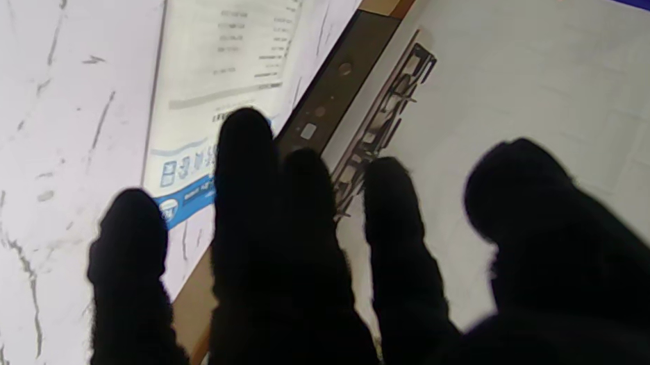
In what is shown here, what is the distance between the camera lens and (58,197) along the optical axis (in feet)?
0.728

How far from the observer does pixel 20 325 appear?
0.757 feet

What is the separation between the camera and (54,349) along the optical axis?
27.3 centimetres

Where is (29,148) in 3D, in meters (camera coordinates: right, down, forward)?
(-0.162, -0.019, 0.190)

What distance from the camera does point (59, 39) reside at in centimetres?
18.3

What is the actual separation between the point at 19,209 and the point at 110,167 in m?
0.065

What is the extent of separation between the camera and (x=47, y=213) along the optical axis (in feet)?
0.716

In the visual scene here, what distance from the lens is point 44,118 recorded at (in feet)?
0.630

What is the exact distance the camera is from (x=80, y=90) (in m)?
0.208

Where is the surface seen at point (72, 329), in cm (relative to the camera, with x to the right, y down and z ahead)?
(-21.0, 12.2, 28.6)

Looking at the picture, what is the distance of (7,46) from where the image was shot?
0.161 meters

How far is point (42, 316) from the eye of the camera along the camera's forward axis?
0.247m

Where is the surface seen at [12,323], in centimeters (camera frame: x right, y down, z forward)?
(-20.8, 9.3, 22.3)

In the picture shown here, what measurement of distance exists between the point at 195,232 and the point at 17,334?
0.662 feet
